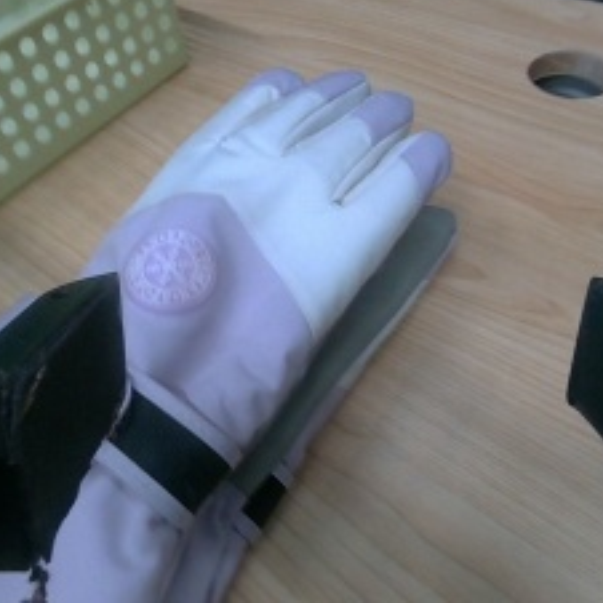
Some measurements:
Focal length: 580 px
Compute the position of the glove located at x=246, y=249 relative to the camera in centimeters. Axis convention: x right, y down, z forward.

[-1.4, -1.1, 19.5]

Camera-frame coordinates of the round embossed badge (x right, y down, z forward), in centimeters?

[-3.7, -0.5, 18.4]

